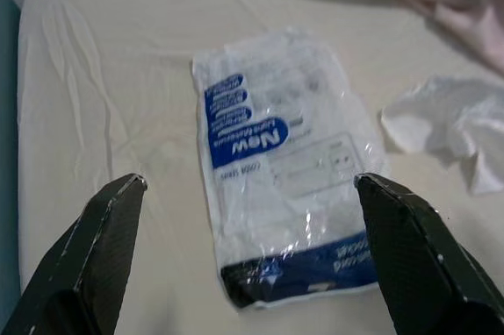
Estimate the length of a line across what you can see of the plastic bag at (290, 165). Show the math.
Real size ≈ 18.5 cm
Edges: (203, 180), (383, 151)
Apparent size = sqrt((383 - 203)^2 + (180 - 151)^2) = 182 px
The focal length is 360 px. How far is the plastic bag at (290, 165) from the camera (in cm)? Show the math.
Depth = focal length * real size / apparent size = 360 * 18.5 / 182 = 36.6 cm
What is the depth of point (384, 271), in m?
0.091
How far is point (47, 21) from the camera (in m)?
0.650
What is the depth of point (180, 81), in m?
0.487
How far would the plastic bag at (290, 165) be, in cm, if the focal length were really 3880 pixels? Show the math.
Depth = focal length * real size / apparent size = 3880 * 18.5 / 182 = 394.4 cm
